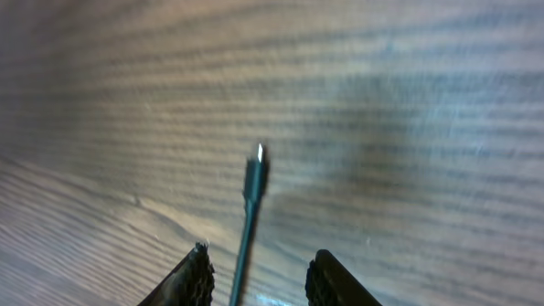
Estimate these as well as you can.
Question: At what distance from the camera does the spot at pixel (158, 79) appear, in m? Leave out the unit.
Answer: 0.173

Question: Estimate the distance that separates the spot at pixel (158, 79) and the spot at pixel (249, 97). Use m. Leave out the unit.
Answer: 0.059

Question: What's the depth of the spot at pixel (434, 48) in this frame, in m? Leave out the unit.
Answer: 0.127

